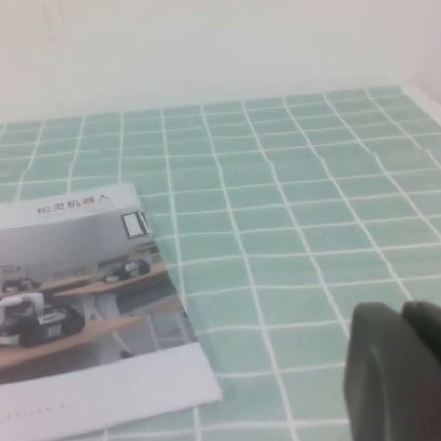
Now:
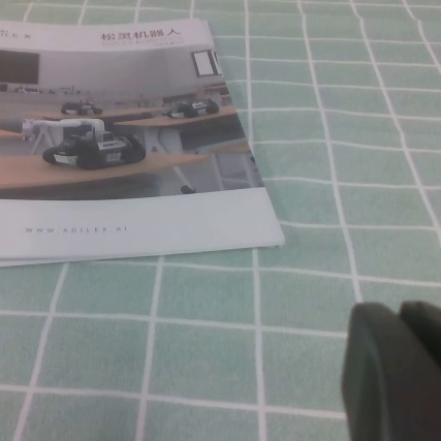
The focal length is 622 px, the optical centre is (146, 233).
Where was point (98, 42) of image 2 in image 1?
[35, 216]
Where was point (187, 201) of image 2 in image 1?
[126, 367]
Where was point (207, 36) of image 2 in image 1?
[134, 197]
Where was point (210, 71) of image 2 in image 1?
[139, 232]
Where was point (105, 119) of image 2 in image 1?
[45, 292]
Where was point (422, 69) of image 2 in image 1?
[331, 204]
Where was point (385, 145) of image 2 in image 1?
[305, 283]
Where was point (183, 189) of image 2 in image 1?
[122, 354]
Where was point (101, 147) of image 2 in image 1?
[42, 321]
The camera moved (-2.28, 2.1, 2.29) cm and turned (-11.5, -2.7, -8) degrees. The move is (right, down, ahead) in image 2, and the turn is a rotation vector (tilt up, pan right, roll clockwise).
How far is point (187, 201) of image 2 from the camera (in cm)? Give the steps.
In image 1: (126, 367)
Lens distortion: small
With the camera's turn undone = (126, 367) rotated by (11.5, 2.7, 8) degrees = (146, 239)
Disparity in x = 146 - 187 = -41 px
Pixels from centre = 146 - 146 = 0 px
Depth = (focal length · move right - pixels from centre · move ahead) / disparity = (622 · (-2.28) - 0 · 2.29) / (-41) = (-1418.16 - 0) / (-41) = -1418.16 / (-41) = 34.6 cm
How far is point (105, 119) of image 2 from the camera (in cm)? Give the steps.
In image 1: (45, 292)
Lens distortion: small
With the camera's turn undone = (45, 292) rotated by (11.5, 2.7, 8) degrees = (76, 155)
Disparity in y = 155 - 119 = 36 px
Pixels from centre = 155 - 233 = -78 px
Depth = (focal length · move down - pixels from centre · move ahead) / disparity = (622 · 2.1 - (-78) · 2.29) / 36 = (1306.2 - (-178.62)) / 36 = 1484.82 / 36 = 41.2 cm
